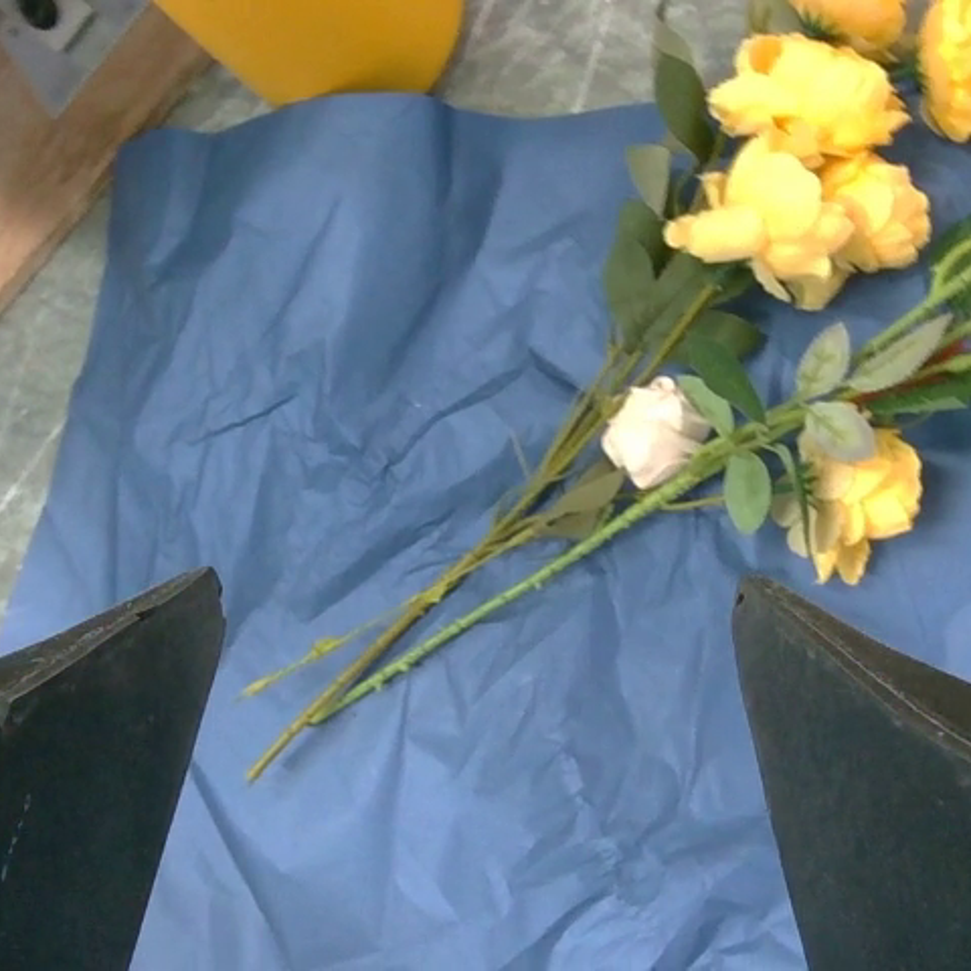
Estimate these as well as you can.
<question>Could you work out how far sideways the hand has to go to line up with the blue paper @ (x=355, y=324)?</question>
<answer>It comes to 2.7 inches to the left.</answer>
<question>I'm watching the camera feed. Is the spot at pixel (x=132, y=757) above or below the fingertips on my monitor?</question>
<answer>In the photo, the spot at pixel (x=132, y=757) is below the fingertips.</answer>
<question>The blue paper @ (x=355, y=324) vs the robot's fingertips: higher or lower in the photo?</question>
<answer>The blue paper @ (x=355, y=324) is higher in the photo.</answer>
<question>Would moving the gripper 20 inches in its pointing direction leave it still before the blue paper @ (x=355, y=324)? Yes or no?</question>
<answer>No.</answer>
